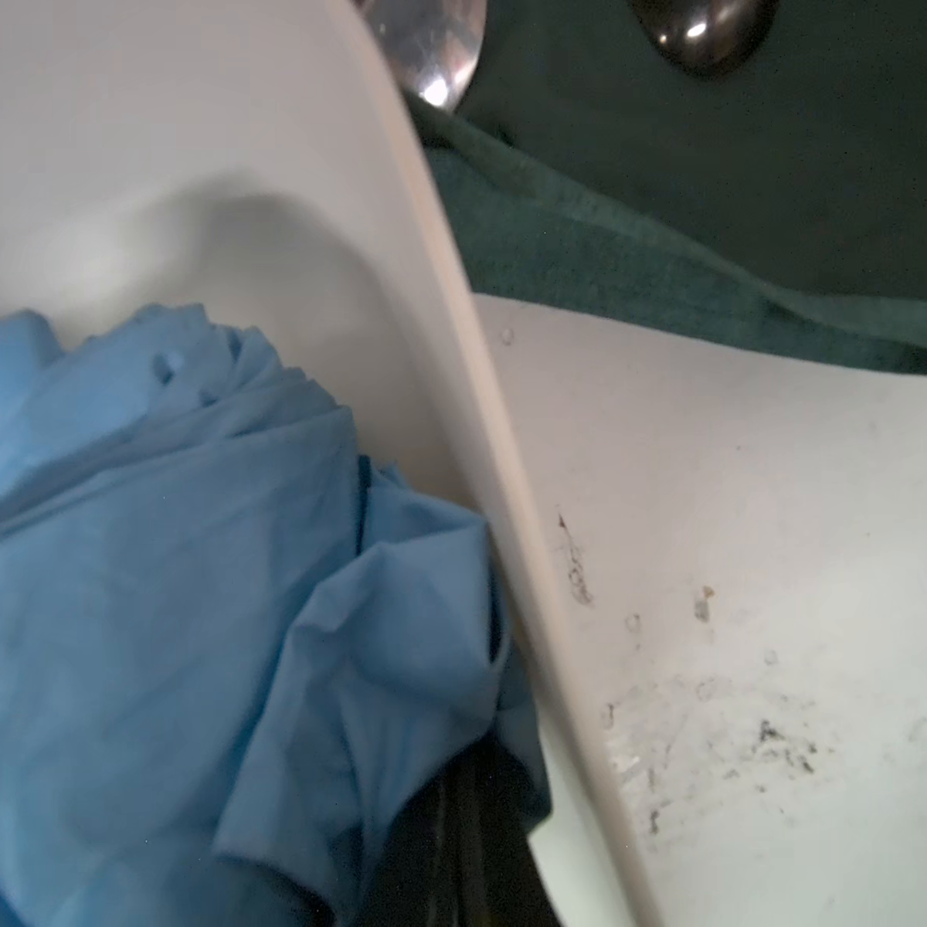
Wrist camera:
Is the blue umbrella at (x=157, y=579) leftward or rightward of the gripper? -> Left
